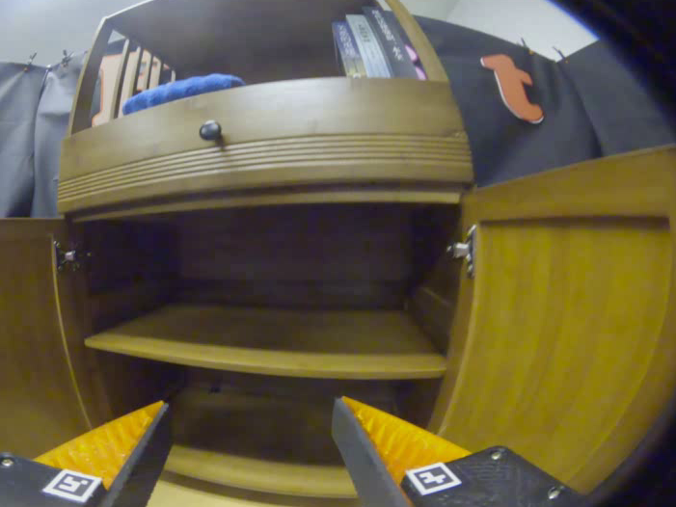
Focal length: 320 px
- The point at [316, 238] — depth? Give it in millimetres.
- 642 mm
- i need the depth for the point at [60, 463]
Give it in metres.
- 0.048 m
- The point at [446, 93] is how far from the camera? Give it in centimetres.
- 31.6 cm
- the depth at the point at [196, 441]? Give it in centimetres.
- 46.5 cm
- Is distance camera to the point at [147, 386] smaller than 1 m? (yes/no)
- yes
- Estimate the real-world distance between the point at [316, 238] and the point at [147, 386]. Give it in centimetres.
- 50.6 cm
